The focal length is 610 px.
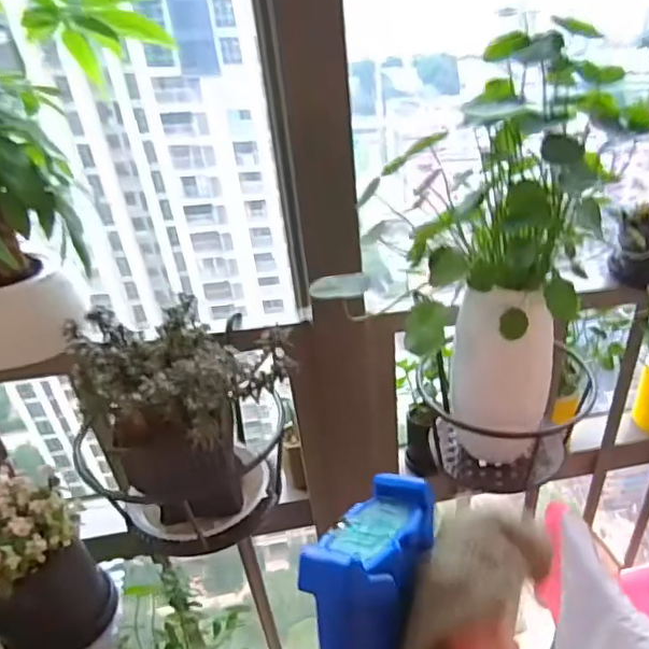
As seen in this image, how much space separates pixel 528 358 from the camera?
0.658 meters

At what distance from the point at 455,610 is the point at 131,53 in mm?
642

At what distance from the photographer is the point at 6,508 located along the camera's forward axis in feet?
2.203

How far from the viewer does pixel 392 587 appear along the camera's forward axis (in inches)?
7.75

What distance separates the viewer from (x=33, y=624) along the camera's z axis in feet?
2.341

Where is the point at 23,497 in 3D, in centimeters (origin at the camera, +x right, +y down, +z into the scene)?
(-30.5, 19.0, 67.6)

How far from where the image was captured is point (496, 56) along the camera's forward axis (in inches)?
21.77

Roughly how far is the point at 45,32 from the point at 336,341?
407 millimetres

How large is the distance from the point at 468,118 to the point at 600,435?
0.672 meters

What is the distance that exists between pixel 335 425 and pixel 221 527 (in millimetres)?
232

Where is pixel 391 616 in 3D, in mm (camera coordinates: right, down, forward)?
(24, 105, 200)

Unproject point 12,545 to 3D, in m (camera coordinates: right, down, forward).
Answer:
(-0.311, 0.234, 0.653)

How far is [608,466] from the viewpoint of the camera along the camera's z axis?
1.003 meters

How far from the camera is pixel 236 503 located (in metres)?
0.694

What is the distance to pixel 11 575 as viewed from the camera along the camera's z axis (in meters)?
0.656

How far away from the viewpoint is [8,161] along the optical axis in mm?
645
